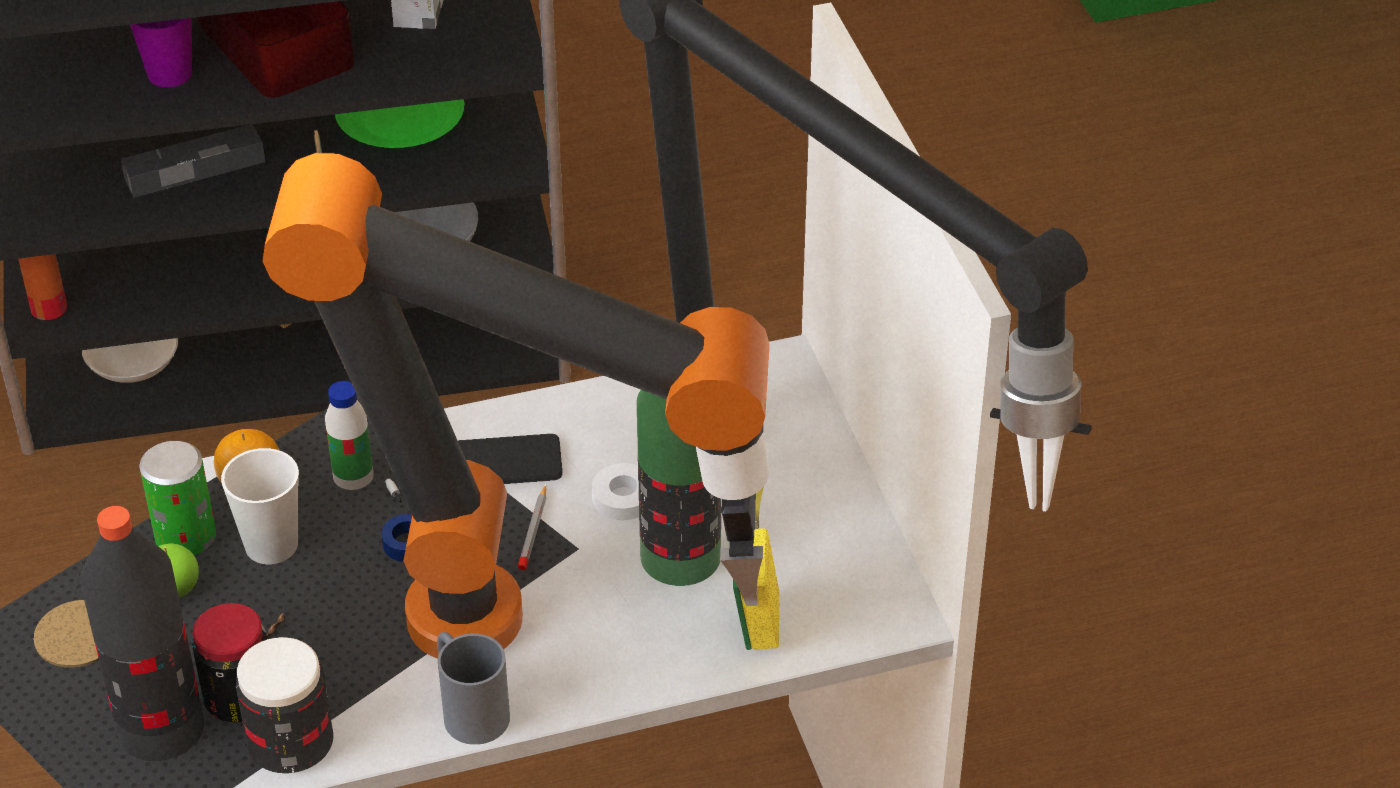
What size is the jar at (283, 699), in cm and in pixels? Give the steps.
Actual span ≈ 13.7 cm
Opposite edges: (272, 639), (297, 771)
Apparent span = √((297 − 272)² + (771 − 639)²) = 134 px
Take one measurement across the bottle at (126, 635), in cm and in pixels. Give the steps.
Actual span ≈ 8.5 cm
Opposite edges: (95, 643), (183, 622)
Apparent span = √((183 − 95)² + (643 − 622)²) = 90 px
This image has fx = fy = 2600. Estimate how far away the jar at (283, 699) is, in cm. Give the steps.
Distance from the camera = focal length × actual span ÷ apparent span = 2600 × 13.7 ÷ 134 = 265.8 cm
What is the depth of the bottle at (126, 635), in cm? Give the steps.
Distance from the camera = focal length × actual span ÷ apparent span = 2600 × 8.5 ÷ 90 = 245.6 cm
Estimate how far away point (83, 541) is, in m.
3.810
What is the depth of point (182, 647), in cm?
255.7
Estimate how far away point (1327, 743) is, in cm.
353.7
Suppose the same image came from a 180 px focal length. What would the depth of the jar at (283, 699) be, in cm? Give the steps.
Distance from the camera = focal length × actual span ÷ apparent span = 180 × 13.7 ÷ 134 = 18.4 cm
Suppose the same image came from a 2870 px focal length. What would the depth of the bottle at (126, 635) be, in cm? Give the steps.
Distance from the camera = focal length × actual span ÷ apparent span = 2870 × 8.5 ÷ 90 = 271.1 cm
